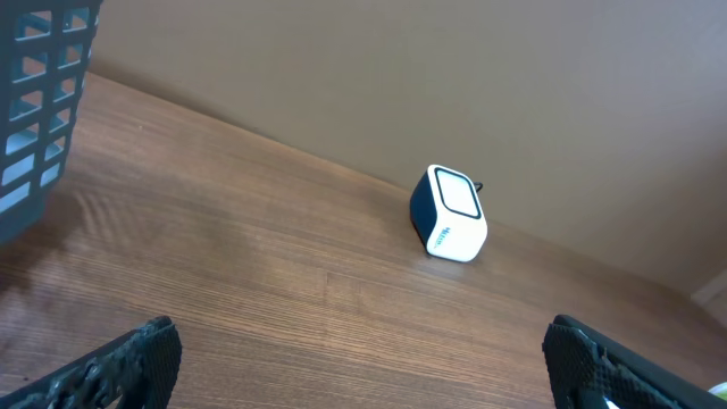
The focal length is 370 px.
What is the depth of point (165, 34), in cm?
51.3
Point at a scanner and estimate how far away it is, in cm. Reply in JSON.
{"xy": [448, 214], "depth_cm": 50.0}
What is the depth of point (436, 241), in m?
0.50
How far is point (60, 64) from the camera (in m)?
0.22
